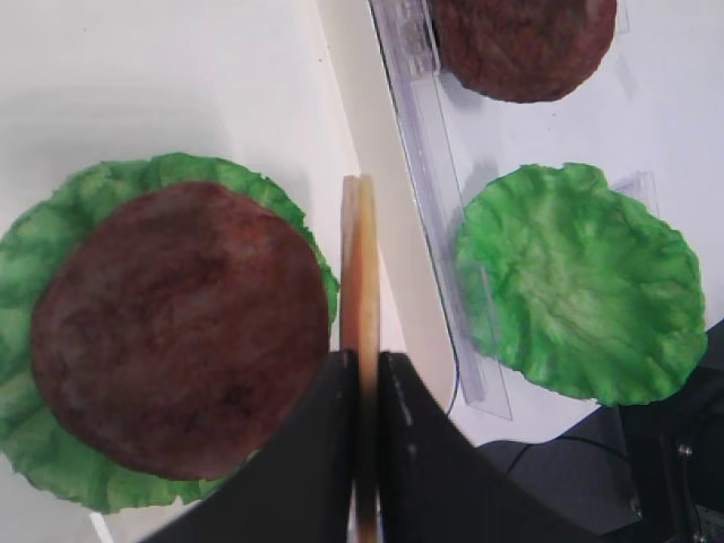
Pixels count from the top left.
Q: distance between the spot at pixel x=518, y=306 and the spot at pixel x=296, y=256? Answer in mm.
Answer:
About 138 mm
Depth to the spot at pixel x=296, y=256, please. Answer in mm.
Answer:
About 186 mm
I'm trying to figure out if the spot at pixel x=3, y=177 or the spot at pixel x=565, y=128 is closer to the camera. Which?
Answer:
The spot at pixel x=3, y=177
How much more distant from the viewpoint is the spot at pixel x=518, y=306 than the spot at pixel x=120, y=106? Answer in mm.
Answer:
About 82 mm
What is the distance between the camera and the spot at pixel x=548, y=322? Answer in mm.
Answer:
About 270 mm
